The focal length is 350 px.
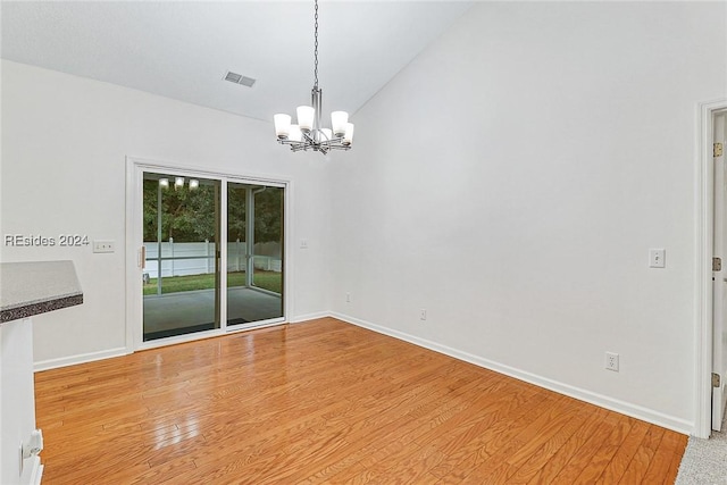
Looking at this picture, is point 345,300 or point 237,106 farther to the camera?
point 345,300

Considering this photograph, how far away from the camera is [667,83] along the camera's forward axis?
7.95 ft

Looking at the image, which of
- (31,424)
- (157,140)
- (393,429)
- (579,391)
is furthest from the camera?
(157,140)

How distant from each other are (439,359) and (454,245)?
1.23 metres

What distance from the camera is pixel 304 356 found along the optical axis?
378cm

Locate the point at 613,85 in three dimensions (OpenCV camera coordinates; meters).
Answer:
(1.91, -1.20, 2.66)

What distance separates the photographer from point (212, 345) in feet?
13.4

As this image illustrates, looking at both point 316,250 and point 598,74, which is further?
point 316,250

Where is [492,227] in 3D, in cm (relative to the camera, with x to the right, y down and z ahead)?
(127, -15, 344)

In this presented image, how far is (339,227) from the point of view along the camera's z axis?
531 centimetres

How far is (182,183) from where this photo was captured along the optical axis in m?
4.21

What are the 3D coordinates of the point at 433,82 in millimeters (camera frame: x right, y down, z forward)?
(801, -1836, 3990)

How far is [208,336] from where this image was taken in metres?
4.40

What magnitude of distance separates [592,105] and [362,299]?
342 cm

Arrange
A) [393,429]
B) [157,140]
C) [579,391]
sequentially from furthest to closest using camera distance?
[157,140] > [579,391] > [393,429]

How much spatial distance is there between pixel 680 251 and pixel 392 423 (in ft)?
7.58

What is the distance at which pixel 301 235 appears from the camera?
5.19 meters

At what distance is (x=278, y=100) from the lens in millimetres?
4426

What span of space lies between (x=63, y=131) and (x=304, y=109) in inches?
100

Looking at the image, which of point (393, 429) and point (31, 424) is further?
point (393, 429)

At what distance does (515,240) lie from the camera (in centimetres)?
327

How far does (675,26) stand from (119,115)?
4.90 meters

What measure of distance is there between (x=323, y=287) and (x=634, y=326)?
12.8 ft
